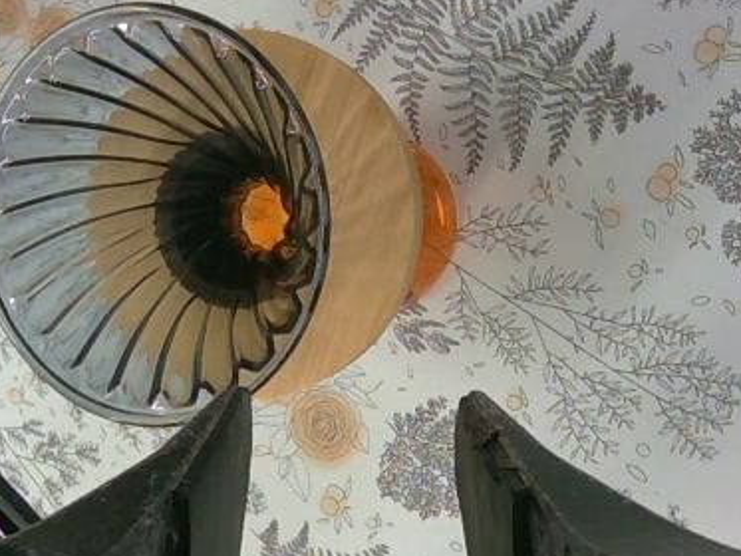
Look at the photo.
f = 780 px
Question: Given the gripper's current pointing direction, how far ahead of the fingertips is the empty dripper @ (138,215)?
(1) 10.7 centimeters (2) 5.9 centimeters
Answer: 1

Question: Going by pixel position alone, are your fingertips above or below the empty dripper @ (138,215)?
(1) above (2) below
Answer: 2

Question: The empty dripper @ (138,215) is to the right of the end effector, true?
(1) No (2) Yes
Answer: 1

